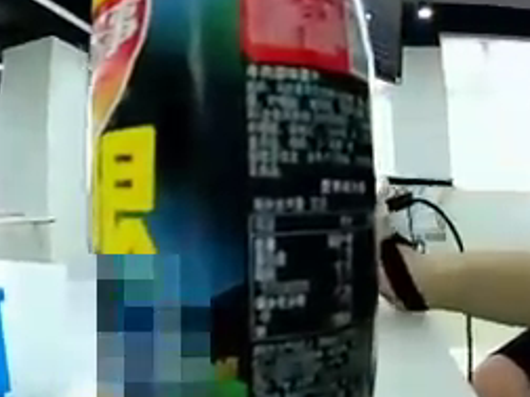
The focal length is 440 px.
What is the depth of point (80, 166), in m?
4.653
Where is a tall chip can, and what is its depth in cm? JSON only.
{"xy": [238, 225], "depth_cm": 6.7}
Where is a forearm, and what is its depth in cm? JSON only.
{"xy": [522, 284], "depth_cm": 35.2}
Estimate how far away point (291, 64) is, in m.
0.068
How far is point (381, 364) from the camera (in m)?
0.315
